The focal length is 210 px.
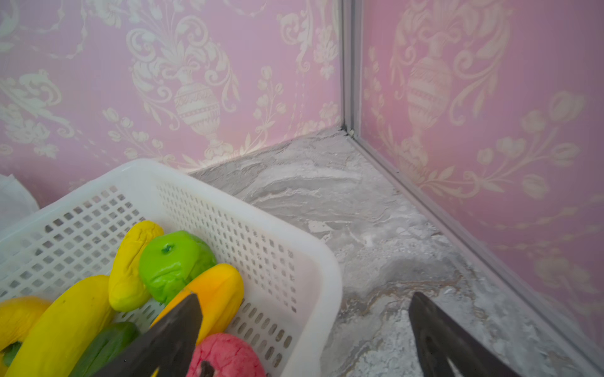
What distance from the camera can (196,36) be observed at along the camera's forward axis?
0.363 m

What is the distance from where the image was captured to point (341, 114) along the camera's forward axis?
0.536 meters

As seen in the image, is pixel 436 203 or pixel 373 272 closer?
pixel 373 272

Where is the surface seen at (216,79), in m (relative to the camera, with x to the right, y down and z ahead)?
(-0.167, -0.188, 0.408)

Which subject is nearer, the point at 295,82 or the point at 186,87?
the point at 186,87

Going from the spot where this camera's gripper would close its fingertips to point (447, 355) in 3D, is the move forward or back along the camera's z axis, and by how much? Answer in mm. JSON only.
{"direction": "back", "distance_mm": 25}

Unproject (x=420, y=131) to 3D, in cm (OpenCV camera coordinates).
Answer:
(19.0, -8.0, 34.5)

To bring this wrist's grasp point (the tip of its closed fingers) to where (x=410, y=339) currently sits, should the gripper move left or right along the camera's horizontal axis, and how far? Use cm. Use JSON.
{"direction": "right", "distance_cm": 9.9}

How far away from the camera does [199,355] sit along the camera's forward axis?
6.12 inches

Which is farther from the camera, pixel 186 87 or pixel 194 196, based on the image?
pixel 186 87

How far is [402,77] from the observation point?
348 millimetres

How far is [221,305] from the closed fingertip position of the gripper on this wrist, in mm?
140

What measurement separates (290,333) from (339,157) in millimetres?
288

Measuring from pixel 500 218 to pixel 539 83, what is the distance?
147 millimetres

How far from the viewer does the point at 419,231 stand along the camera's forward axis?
27.3cm

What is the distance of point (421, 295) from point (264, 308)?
0.631 feet

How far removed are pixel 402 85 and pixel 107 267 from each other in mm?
516

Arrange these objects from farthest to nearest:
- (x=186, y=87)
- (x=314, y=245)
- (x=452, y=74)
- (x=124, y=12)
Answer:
1. (x=186, y=87)
2. (x=124, y=12)
3. (x=452, y=74)
4. (x=314, y=245)

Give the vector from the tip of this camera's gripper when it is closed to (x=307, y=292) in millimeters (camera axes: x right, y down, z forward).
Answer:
(4, 35, 82)

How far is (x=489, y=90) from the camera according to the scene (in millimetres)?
234

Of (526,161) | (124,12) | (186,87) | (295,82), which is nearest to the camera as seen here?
(526,161)

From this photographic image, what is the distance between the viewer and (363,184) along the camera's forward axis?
351 mm

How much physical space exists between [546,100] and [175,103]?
0.522 metres

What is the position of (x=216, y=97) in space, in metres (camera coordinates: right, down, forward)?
(-0.175, -0.162, 0.425)

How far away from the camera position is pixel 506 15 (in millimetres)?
202

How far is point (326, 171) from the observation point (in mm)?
390

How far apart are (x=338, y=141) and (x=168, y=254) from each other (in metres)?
0.356
